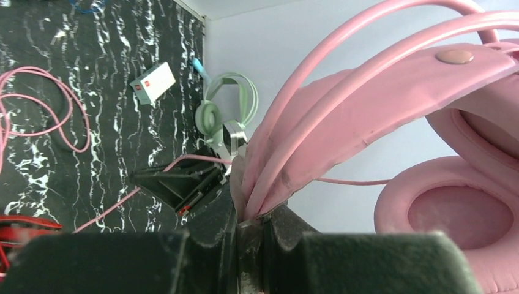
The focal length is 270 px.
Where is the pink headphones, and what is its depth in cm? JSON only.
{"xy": [449, 84], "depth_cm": 8.7}
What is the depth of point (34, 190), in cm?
41.1
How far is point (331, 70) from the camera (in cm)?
78.4
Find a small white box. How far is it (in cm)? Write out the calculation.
Location: (155, 81)
Edge pixels: (145, 71), (162, 93)
Size in pixels = √((162 − 145)² + (93 − 71)²) = 28 px
True size ≈ 6.1 cm
Depth = focal length × true size / size in pixels = 270 × 6.1 / 28 = 58.8 cm
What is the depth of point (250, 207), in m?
0.094
